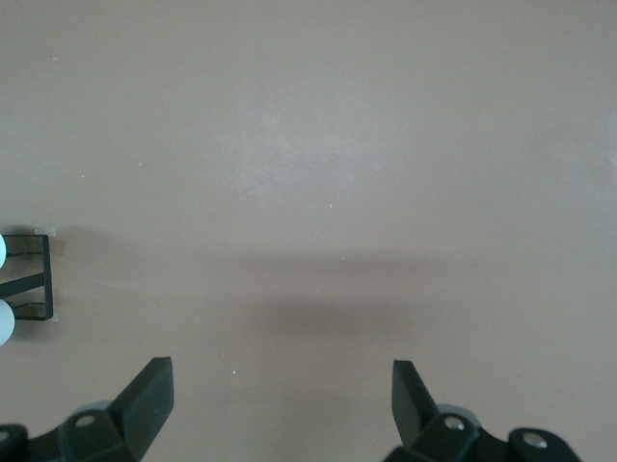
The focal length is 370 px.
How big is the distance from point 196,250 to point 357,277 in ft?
0.80

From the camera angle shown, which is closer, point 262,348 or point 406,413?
point 406,413

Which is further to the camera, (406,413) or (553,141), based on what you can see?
(553,141)

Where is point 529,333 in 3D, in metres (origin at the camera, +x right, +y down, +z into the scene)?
(0.335, 0.155, 0.566)

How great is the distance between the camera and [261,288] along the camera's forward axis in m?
0.56

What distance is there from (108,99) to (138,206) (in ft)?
0.52

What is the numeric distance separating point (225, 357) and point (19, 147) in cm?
43.6

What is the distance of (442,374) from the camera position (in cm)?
57.5

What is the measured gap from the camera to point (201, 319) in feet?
1.87

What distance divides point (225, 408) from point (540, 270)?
1.734 ft

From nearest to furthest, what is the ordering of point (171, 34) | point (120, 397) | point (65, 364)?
point (120, 397)
point (171, 34)
point (65, 364)

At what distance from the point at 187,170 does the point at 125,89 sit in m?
0.14

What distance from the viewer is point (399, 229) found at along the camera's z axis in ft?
1.81

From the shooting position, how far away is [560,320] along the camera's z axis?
563 millimetres

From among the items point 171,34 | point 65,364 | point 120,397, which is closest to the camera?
point 120,397

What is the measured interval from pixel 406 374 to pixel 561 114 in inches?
22.01

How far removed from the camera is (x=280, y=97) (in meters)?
0.53

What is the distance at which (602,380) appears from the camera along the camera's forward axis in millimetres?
572

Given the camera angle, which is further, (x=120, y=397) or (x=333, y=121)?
(x=333, y=121)

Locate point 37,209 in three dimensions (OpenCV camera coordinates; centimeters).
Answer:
(-41.0, -3.5, 55.3)

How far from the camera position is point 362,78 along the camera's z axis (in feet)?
1.73

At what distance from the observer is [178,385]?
581mm

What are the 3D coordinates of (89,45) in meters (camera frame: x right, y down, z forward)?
(-0.316, -0.267, 0.527)
